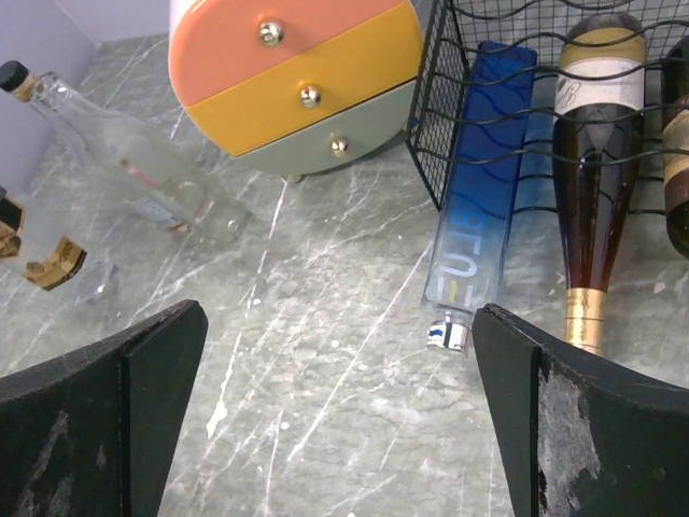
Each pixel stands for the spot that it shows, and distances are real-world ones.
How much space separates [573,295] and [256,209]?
1.237 ft

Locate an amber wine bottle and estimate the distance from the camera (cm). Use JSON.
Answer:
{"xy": [592, 183], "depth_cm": 38.3}

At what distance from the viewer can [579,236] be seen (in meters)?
0.380

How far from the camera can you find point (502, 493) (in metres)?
0.378

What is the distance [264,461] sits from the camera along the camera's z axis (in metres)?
0.462

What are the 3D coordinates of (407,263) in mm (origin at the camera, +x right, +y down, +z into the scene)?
(66, 5, 485)

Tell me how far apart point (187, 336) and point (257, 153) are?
1.276 ft

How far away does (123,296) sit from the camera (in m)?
0.615

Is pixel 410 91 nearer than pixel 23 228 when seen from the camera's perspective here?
Yes

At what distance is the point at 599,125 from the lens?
0.385 meters

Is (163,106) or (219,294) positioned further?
(163,106)

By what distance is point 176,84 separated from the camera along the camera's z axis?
414 millimetres

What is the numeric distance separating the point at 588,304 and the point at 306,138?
1.022ft

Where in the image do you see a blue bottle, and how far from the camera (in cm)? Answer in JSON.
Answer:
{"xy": [478, 206], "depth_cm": 40.3}

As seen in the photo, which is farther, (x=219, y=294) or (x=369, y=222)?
(x=219, y=294)

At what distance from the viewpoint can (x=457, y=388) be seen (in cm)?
42.1

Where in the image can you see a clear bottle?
(134, 162)

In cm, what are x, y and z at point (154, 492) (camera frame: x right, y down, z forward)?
(-4.7, 5.8, 11.6)

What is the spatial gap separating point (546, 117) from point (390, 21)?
0.201m

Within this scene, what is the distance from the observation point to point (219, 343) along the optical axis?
534 mm
